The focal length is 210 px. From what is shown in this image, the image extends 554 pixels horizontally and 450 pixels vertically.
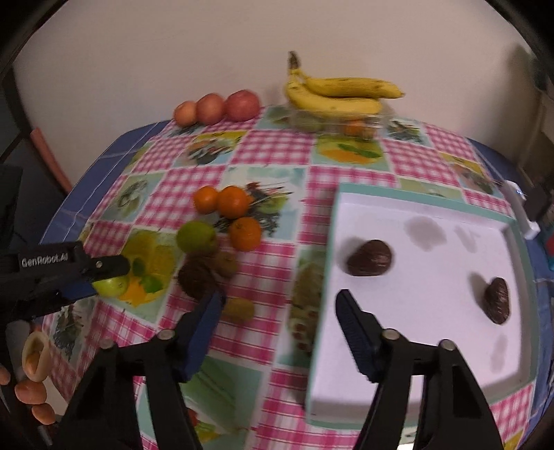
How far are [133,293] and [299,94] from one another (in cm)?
36.8

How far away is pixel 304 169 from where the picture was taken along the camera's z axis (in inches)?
10.91

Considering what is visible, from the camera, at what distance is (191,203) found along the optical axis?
0.908ft

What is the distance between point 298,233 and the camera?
0.744ft

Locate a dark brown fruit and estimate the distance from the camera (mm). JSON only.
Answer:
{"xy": [197, 277], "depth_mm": 182}

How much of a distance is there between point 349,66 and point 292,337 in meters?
0.491

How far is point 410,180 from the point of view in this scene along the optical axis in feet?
0.797

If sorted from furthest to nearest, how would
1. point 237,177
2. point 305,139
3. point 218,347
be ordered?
1. point 305,139
2. point 237,177
3. point 218,347

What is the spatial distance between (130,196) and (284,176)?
0.909ft

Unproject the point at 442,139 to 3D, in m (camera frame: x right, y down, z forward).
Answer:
(0.356, -0.211, 0.312)

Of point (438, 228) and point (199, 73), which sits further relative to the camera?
point (199, 73)

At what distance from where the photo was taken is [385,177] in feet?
0.821

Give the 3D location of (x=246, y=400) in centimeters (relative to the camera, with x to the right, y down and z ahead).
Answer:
(-2.5, 13.6, 13.9)

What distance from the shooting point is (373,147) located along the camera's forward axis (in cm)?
29.8

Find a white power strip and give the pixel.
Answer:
(519, 211)

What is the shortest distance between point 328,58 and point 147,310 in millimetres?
535

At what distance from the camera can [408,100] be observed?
331 millimetres

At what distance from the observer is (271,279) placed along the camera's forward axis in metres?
0.202

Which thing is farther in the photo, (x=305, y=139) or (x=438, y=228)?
(x=305, y=139)
